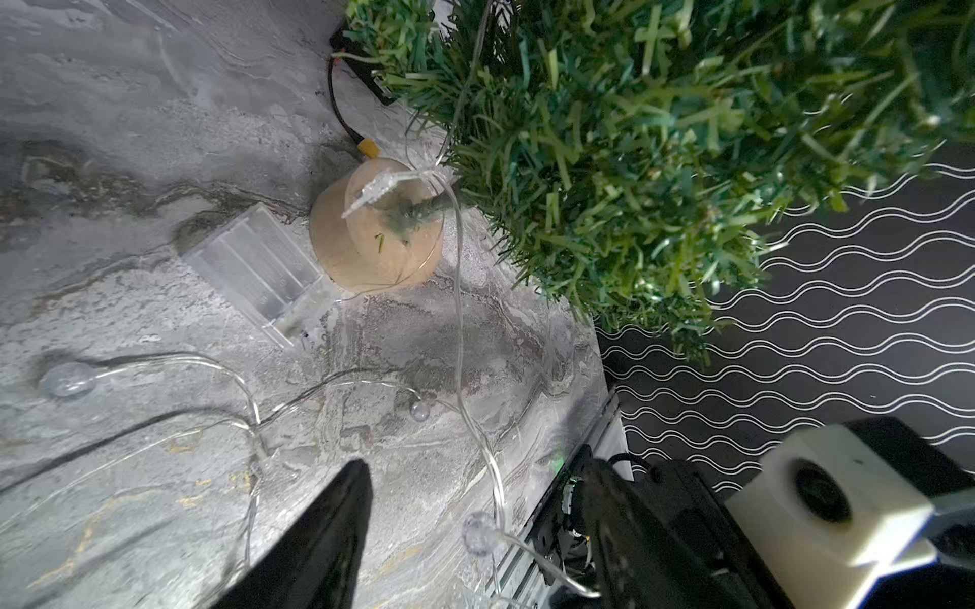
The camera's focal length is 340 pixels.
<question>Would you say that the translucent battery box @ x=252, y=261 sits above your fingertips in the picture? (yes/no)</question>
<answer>yes</answer>
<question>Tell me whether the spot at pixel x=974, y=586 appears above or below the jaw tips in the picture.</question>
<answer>below</answer>
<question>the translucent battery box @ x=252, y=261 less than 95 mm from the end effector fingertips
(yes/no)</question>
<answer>no</answer>
